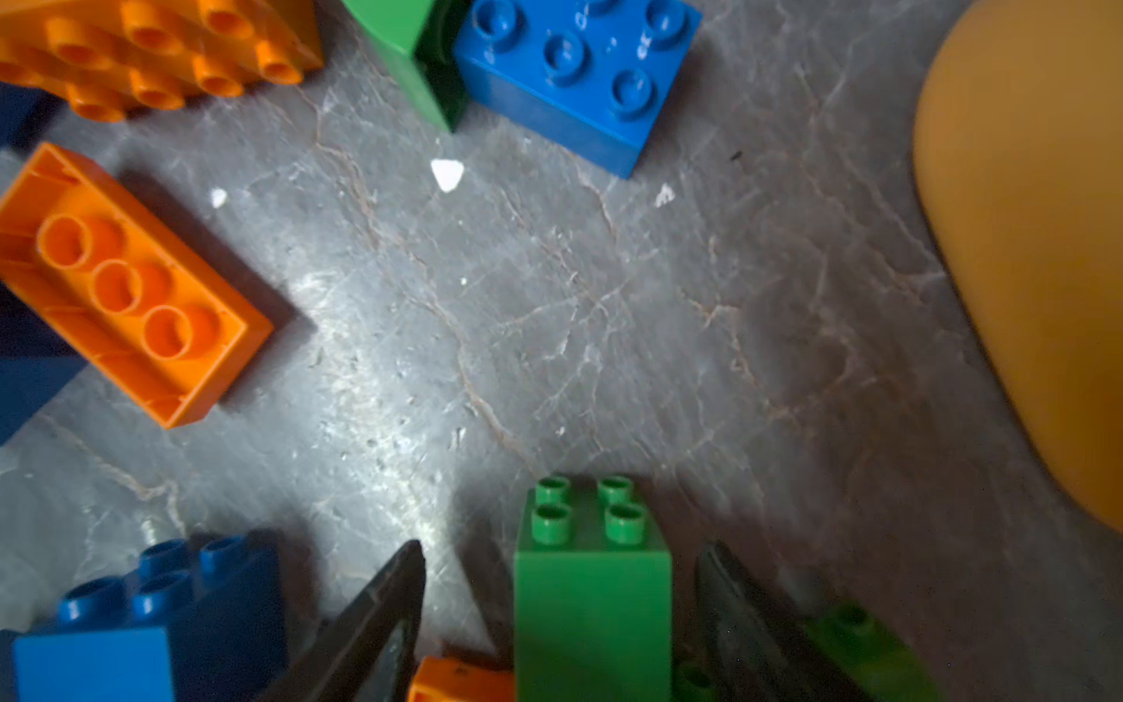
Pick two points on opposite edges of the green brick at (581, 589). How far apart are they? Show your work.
Actual span ≈ 3.2 cm
Edge pixels: (514, 589), (671, 589)
Span in pixels = 671 - 514 = 157 px
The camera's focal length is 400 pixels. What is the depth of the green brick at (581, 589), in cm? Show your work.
Depth = focal length * actual span / span in pixels = 400 * 3.2 / 157 = 8.2 cm
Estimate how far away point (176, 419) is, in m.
0.096
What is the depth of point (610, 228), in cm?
10.8
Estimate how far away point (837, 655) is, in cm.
9.8
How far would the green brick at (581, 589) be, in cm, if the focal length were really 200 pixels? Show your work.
Depth = focal length * actual span / span in pixels = 200 * 3.2 / 157 = 4.1 cm
